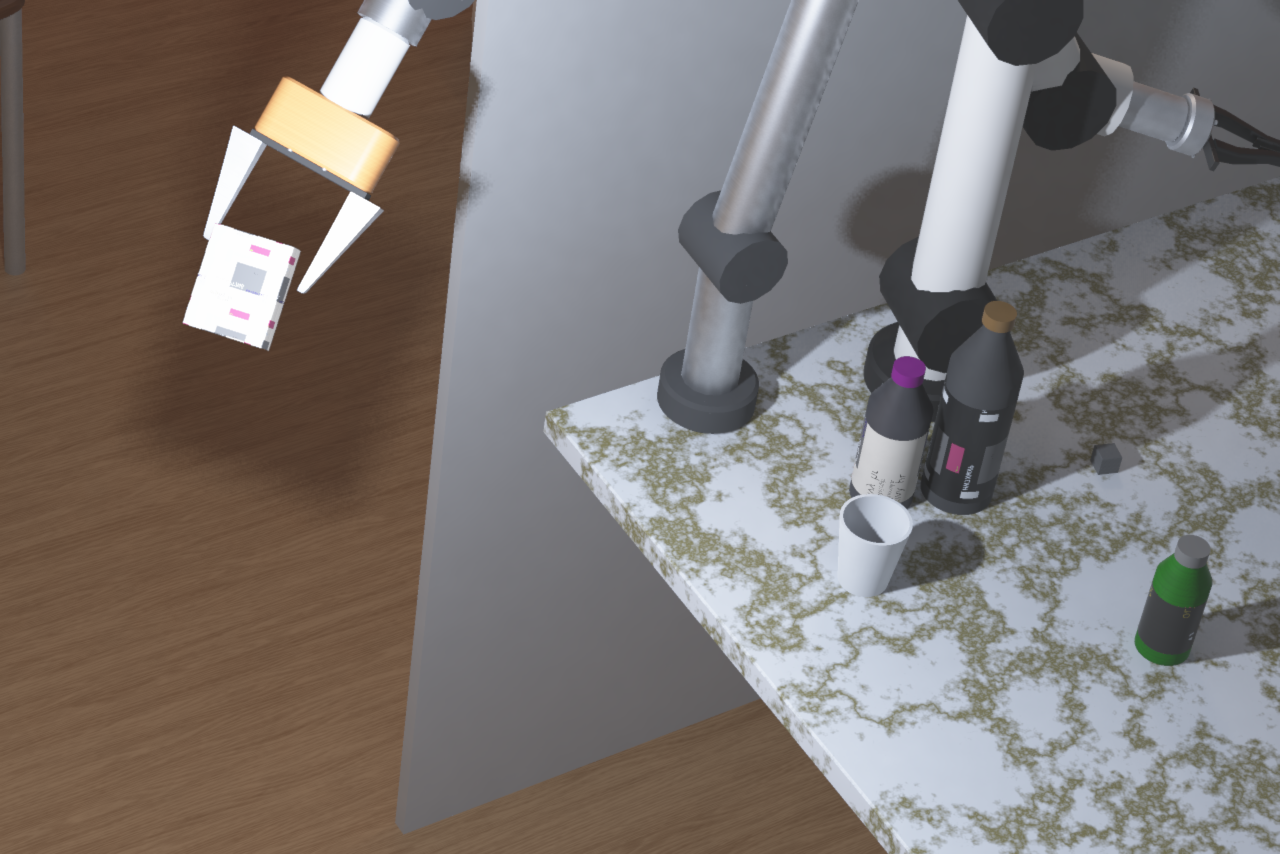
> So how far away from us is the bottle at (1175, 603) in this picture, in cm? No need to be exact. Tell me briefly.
Depth: 289 centimetres.
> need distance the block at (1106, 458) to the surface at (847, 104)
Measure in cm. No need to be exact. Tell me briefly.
They're about 48 centimetres apart.
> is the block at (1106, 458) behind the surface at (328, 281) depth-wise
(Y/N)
N
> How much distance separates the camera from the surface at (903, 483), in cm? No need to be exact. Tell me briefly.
The camera is 302 centimetres from the surface at (903, 483).
